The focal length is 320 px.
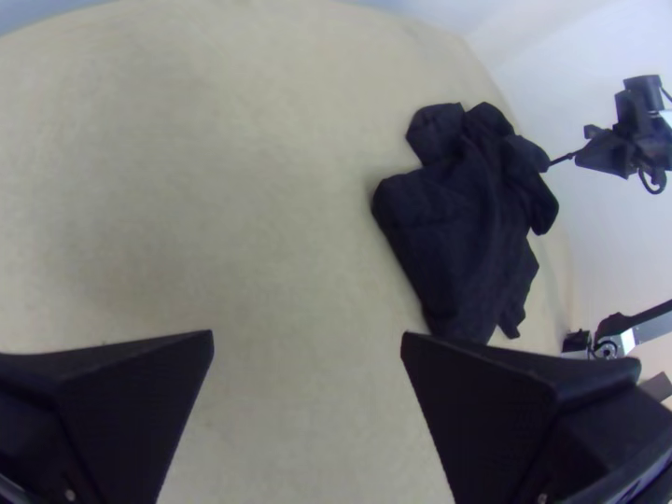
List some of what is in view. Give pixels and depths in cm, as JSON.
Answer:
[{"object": "t-shirt", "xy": [469, 225], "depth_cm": 27.3}]

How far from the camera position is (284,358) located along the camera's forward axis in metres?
0.180

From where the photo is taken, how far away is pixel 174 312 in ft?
0.494

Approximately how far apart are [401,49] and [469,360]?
17.00 inches

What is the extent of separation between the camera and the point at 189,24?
0.195 metres

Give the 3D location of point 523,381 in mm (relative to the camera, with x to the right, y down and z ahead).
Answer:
(36, 24, 51)

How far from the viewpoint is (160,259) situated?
0.500ft

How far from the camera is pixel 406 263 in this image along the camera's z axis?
9.46 inches

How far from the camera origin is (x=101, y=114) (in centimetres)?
14.5

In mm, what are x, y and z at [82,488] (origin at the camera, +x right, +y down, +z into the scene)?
(-44, 43, 32)

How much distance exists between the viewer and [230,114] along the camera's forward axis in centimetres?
19.8

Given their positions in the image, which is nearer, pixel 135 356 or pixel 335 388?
pixel 135 356

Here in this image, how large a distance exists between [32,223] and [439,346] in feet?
0.636

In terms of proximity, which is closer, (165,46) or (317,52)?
(165,46)

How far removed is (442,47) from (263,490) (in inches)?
25.69

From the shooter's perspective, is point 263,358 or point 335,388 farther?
point 335,388

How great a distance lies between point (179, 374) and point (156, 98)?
0.586 ft

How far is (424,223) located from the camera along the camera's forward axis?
24.2 cm
